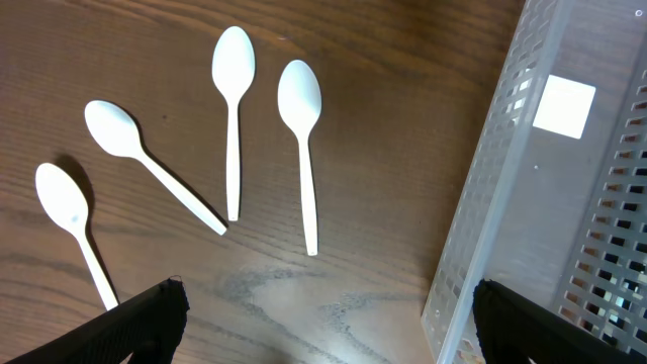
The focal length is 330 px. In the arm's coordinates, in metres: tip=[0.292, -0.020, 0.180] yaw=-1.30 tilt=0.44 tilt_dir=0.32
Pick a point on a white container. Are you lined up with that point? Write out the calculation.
White container: at (547, 237)
Where the gripper would land: (329, 217)
Gap right in the image ≈ 0.187 m
Gap up in the image ≈ -0.015 m
Image right, in the arm's axes = (cos(yaw), sin(yaw)) = (cos(-1.30), sin(-1.30)) = (0.267, -0.964)
Image up, in the arm's axes = (-sin(yaw), cos(yaw)) = (0.964, 0.267)
Move = gap right × image right + gap up × image up = 0.187 × (0.267, -0.964) + (-0.015) × (0.964, 0.267) = (0.035, -0.184) m
Goal = tip + move = (0.292, -0.020) + (0.035, -0.184) = (0.327, -0.204) m
Length of the move = √(0.035² + (-0.184)²) = 0.187 m
Lined up (within 0.02 m)? 0.187 ≥ 0.02, so no
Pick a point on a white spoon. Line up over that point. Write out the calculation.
White spoon: at (235, 64)
Where the gripper would land: (329, 217)
Gap right in the image ≈ -0.083 m
Gap up in the image ≈ 0.131 m
Image right, in the arm's axes = (cos(yaw), sin(yaw)) = (cos(-1.30), sin(-1.30)) = (0.267, -0.964)
Image up, in the arm's axes = (-sin(yaw), cos(yaw)) = (0.964, 0.267)
Move = gap right × image right + gap up × image up = -0.083 × (0.267, -0.964) + 0.131 × (0.964, 0.267) = (0.104, 0.115) m
Goal = tip + move = (0.292, -0.020) + (0.104, 0.115) = (0.396, 0.095) m
Length of the move = √(0.104² + 0.115²) = 0.155 m
Lined up already (within 0.02 m)? 0.155 ≥ 0.02, so no
